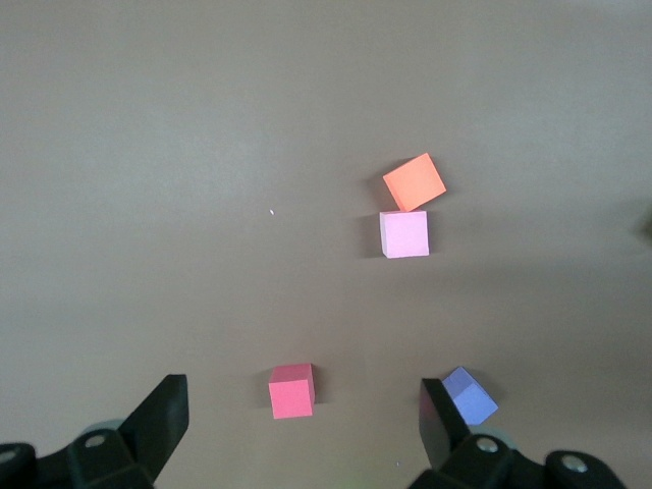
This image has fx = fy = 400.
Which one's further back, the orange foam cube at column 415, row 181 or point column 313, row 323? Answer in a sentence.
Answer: Of the orange foam cube at column 415, row 181 and point column 313, row 323, the one farther from the camera is point column 313, row 323.
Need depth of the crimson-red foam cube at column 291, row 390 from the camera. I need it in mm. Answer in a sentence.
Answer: The distance between the camera and the crimson-red foam cube at column 291, row 390 comes out to 599 mm.
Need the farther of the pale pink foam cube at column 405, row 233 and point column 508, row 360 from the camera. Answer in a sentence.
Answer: For the pale pink foam cube at column 405, row 233 versus point column 508, row 360, the deeper object is point column 508, row 360.
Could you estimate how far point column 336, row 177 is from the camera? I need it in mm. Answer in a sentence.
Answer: In this image, the depth of point column 336, row 177 is roughly 606 mm.
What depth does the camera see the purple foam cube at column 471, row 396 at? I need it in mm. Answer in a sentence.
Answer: The z-distance from the camera to the purple foam cube at column 471, row 396 is 602 mm.
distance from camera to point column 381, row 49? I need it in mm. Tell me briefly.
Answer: Point column 381, row 49 is at a depth of 576 mm.
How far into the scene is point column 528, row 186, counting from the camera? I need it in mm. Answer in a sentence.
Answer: The z-distance from the camera to point column 528, row 186 is 604 mm.
